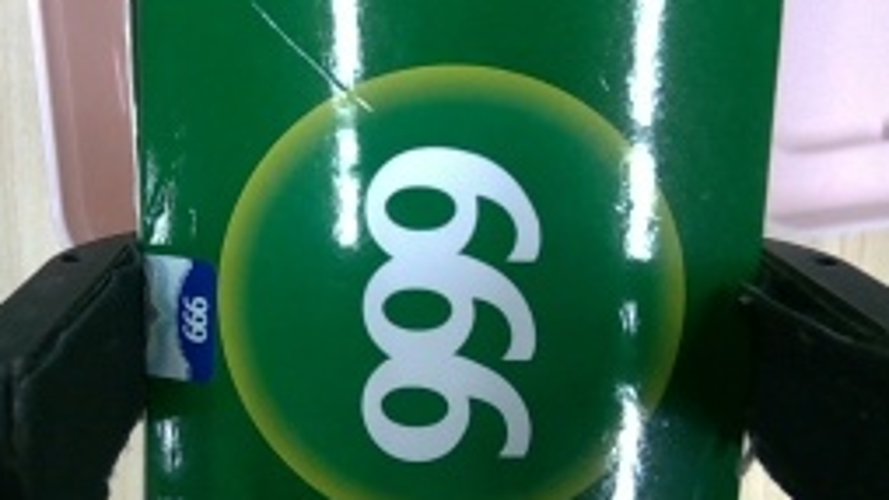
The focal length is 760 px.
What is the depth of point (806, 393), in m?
0.08
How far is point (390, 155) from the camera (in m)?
0.08
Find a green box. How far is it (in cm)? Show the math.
Position in the image: (456, 103)
Edge pixels: (152, 283), (740, 283)
Size in pixels = 740 − 152 = 588 px
Real size ≈ 6.6 cm
Depth = focal length × real size / size in pixels = 760 × 6.6 / 588 = 8.5 cm
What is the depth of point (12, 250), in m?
0.30
